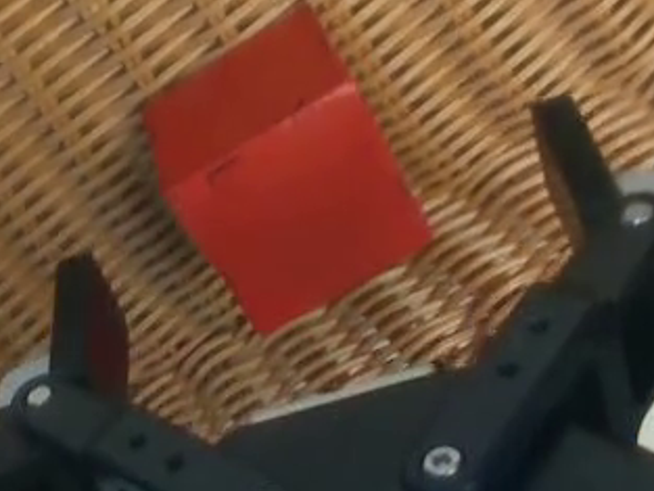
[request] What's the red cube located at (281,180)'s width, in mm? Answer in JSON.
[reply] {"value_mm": 51}
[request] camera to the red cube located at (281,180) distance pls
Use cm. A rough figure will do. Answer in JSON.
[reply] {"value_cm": 30}
